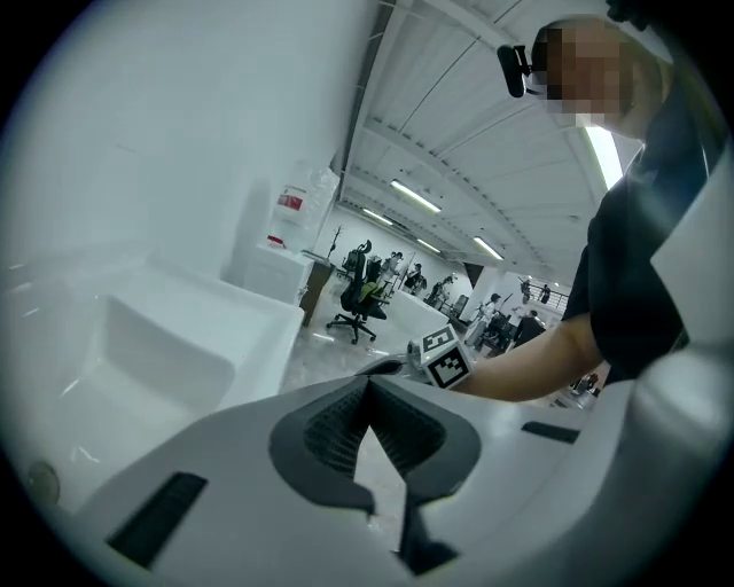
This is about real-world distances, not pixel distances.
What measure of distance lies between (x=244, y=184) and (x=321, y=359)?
58.68 inches

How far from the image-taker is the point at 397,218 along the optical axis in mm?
4687

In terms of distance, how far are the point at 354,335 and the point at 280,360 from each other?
6.659 feet

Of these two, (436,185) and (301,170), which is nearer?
(301,170)

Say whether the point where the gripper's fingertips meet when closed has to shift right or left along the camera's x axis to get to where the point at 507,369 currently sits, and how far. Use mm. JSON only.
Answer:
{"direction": "right", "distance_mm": 225}

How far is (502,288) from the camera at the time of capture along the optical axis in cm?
436.7

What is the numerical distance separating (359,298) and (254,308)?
1.803 metres

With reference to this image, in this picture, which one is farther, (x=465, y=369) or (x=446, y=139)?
(x=446, y=139)

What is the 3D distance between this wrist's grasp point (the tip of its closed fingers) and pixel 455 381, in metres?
0.193

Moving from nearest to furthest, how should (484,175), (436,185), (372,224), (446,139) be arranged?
(446,139) < (484,175) < (436,185) < (372,224)

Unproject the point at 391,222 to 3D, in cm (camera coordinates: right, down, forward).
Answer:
(69.1, -198.2, 472.6)

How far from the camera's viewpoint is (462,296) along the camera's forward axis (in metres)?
4.928

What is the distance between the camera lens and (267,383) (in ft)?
0.668

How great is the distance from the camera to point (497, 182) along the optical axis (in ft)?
6.833

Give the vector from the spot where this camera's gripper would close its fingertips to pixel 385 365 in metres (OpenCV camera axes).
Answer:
(0.027, 0.085, 0.205)

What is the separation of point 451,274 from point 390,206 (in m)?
2.695

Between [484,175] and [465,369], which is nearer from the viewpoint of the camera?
[465,369]

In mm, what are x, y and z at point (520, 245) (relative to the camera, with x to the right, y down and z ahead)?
(3457, -1058, 3128)

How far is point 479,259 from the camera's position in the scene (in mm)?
4726

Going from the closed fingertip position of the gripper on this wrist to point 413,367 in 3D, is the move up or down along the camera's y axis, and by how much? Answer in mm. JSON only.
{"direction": "down", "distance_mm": 70}

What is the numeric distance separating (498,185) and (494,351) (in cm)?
402.3

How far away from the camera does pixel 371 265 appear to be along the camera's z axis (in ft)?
11.992

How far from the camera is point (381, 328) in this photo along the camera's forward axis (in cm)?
307.9

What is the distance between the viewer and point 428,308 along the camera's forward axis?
3654mm

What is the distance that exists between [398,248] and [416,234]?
0.669 meters

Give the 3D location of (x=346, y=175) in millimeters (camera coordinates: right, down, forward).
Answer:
(-513, -2944, 3894)

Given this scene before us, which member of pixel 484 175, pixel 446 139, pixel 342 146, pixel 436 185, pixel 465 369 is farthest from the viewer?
pixel 436 185
